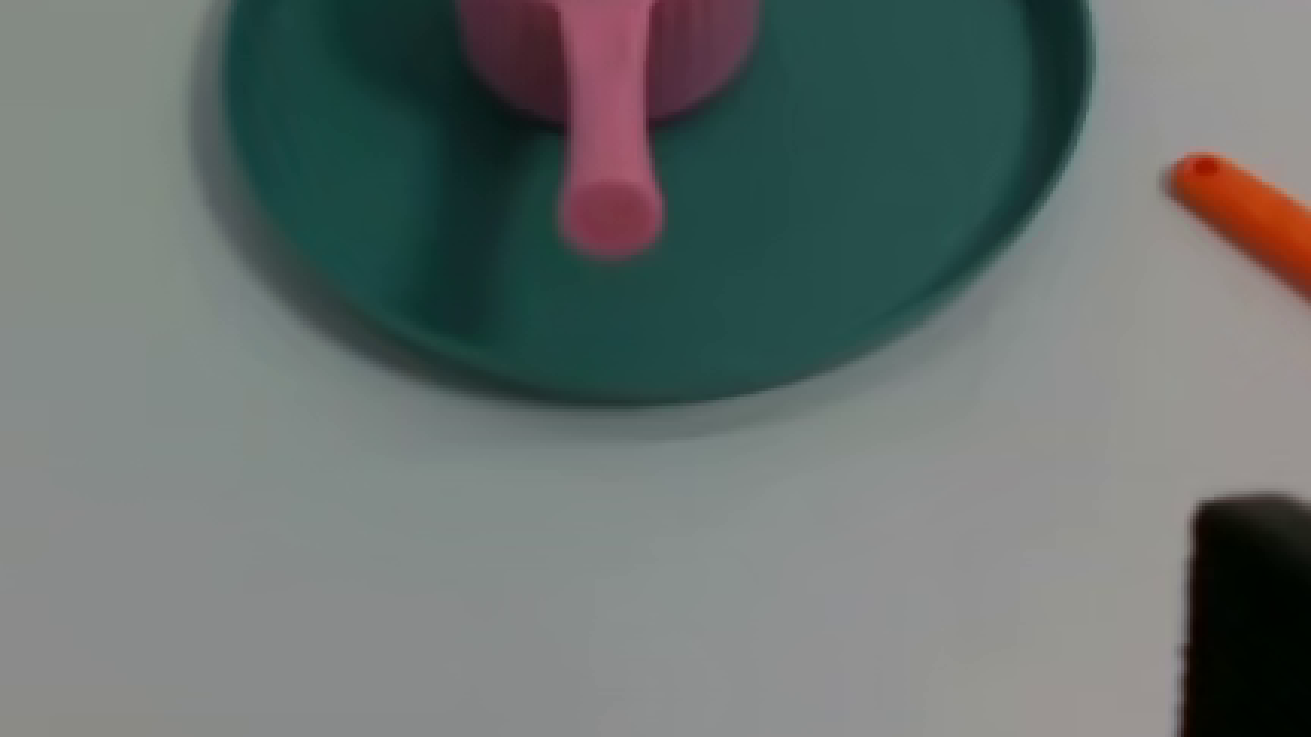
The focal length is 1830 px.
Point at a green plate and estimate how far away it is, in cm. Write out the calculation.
Pixel: (893, 141)
Edges: (226, 74), (1090, 74)
Apparent size = 1090 - 226 = 864 px
Real size ~ 22.6 cm
Distance = focal length * real size / apparent size = 1830 * 22.6 / 864 = 47.9 cm
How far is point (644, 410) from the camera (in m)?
0.437
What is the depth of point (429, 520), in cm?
42.3
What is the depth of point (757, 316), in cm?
44.6
